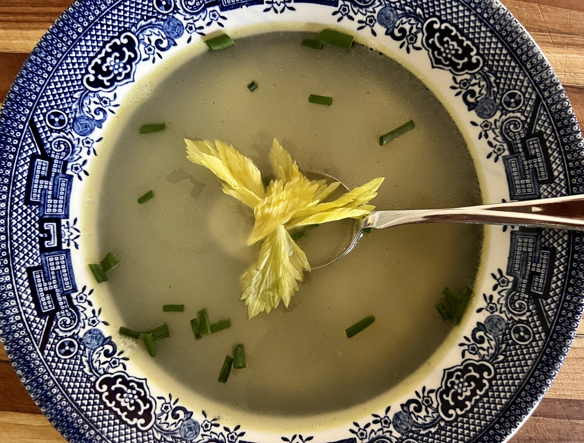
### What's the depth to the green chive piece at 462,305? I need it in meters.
0.189

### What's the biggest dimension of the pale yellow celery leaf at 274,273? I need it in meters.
0.034

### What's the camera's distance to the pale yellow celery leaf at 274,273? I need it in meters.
0.182

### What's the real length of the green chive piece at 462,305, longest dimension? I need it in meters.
0.015

